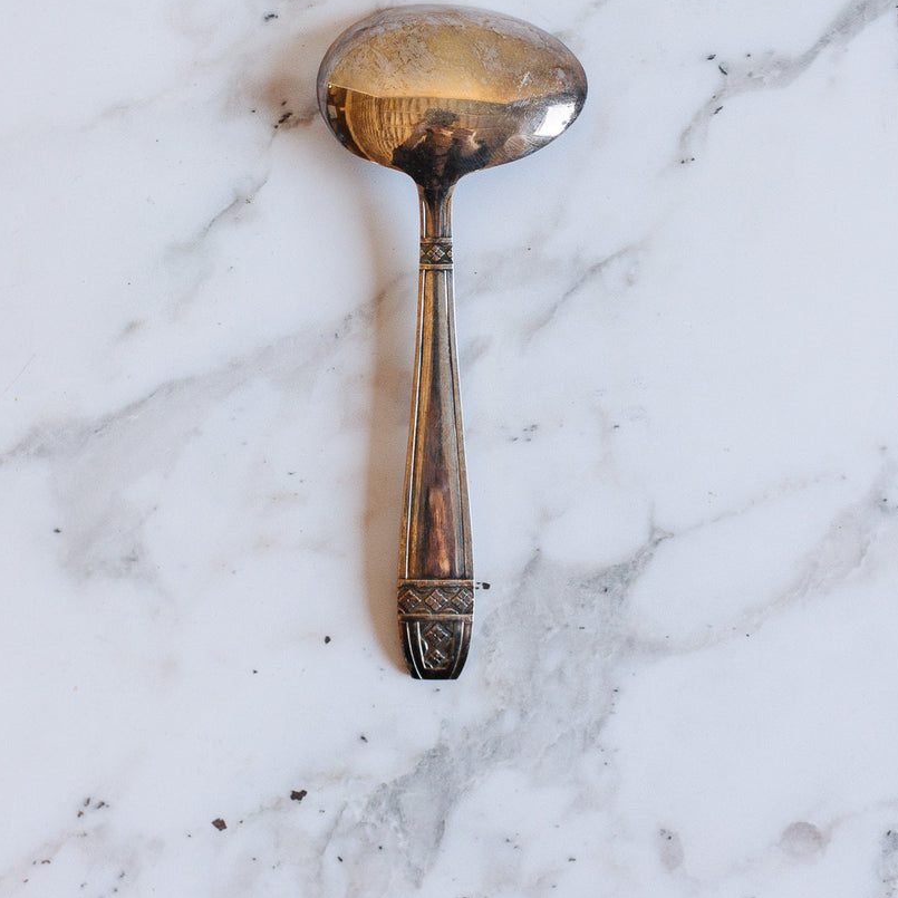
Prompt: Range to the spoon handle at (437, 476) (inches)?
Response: 14.5 inches

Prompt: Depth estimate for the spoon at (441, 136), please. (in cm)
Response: 36.5 centimeters

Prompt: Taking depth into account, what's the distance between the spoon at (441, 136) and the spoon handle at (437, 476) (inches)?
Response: 3.4 inches

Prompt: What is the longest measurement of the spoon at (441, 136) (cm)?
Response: 16.8 centimeters

